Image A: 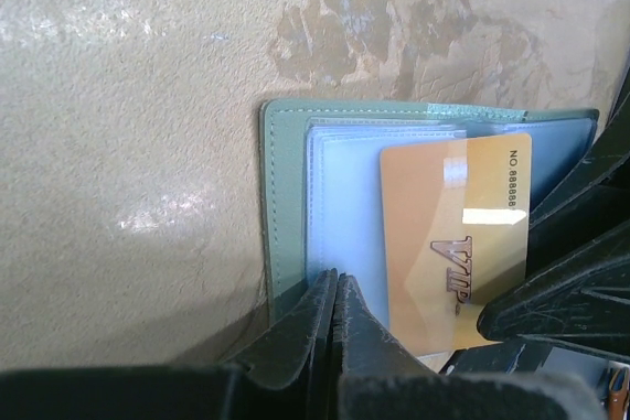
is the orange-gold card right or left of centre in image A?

Right.

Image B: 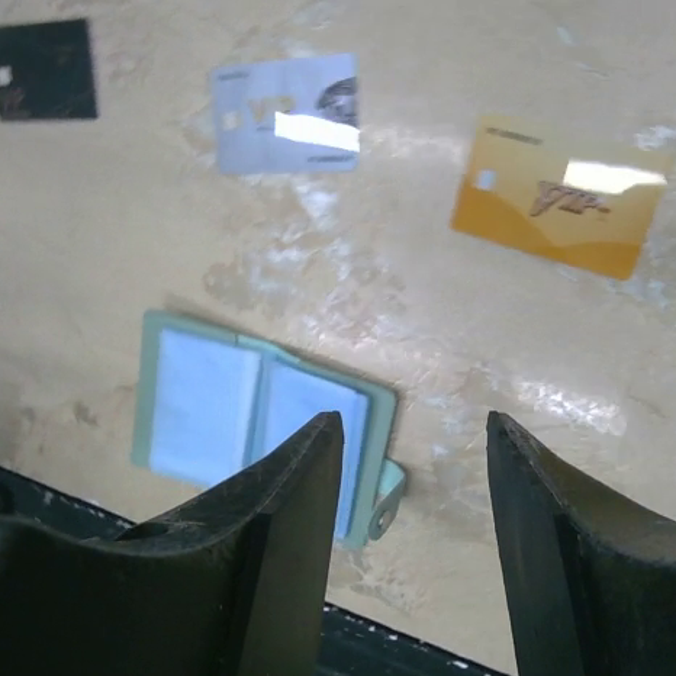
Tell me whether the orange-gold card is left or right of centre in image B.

Right.

